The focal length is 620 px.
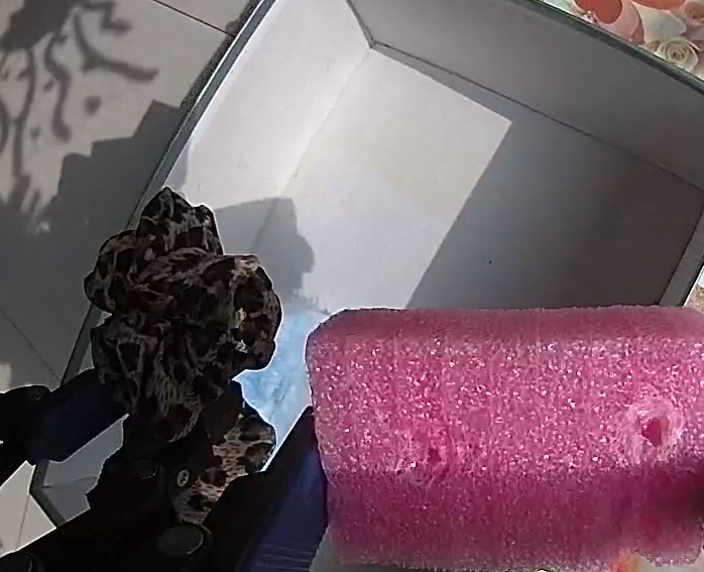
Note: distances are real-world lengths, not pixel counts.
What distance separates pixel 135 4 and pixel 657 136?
4.067 feet

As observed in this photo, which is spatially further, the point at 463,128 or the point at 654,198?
the point at 463,128

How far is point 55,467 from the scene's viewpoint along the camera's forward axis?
0.265 m

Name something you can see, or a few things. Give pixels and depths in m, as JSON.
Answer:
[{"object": "pink foam block", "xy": [515, 439], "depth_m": 0.095}]

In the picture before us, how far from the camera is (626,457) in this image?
3.56 inches

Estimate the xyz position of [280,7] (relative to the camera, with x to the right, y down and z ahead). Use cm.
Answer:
(-3.6, -11.7, 24.9)

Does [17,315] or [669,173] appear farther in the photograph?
[17,315]

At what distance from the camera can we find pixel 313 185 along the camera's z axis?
0.327m

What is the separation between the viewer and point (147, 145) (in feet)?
3.619

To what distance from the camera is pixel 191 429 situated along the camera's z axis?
0.527 ft

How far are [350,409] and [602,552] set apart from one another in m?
0.050

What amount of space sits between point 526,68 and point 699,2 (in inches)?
4.56

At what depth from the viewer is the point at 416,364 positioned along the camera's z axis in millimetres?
99

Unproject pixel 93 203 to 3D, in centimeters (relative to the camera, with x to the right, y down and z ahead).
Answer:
(-51.8, -15.1, 114.8)

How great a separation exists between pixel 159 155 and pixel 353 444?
42.37 inches

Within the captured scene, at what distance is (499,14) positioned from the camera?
0.217 meters

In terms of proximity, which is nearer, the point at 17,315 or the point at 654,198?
the point at 654,198

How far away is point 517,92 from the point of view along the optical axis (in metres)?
0.278
